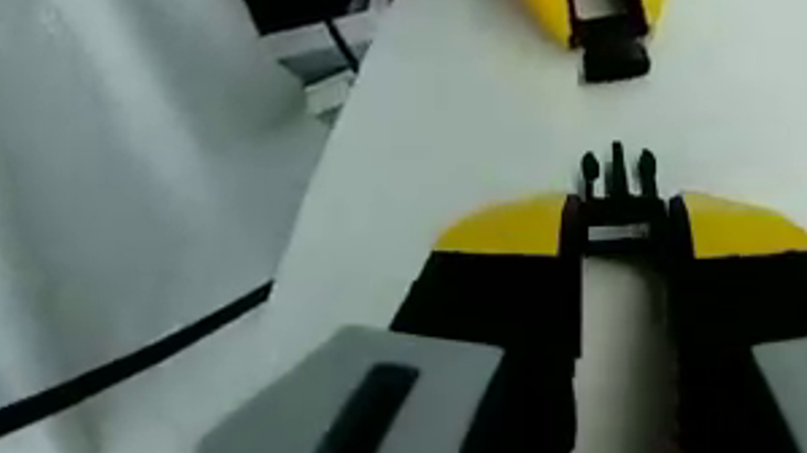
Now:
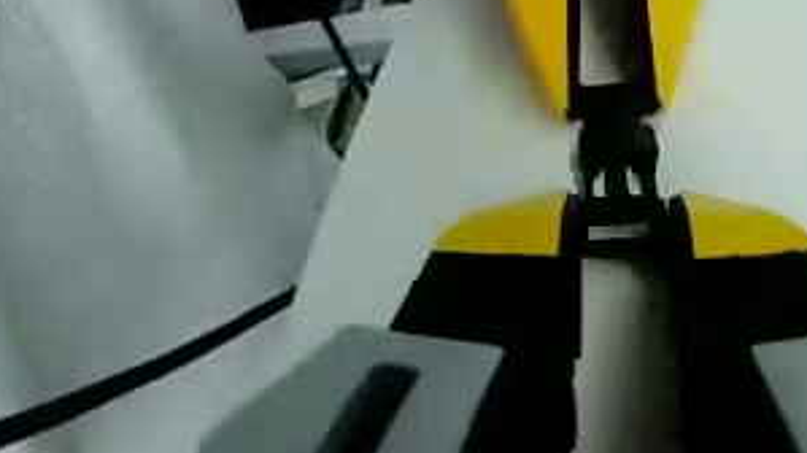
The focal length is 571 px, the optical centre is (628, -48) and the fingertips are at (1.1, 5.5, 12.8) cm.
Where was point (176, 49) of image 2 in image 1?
[192, 56]
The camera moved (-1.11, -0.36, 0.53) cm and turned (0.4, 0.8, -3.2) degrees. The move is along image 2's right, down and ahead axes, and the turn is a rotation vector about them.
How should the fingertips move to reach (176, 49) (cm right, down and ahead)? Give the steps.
Match in image 1: (192, 56)
Lens distortion: too large to triangulate
Estimated depth ≈ 18.0 cm
Right of the camera ≈ -18.8 cm
Down from the camera ≈ 4.1 cm
From the fingertips = (right, down, depth) - fingertips = (-18.8, 4.1, 18.0) - (1.1, 5.5, 12.8) = (-19.9, -1.4, 5.2) cm
If I closed now, would that point be between the fingertips? no
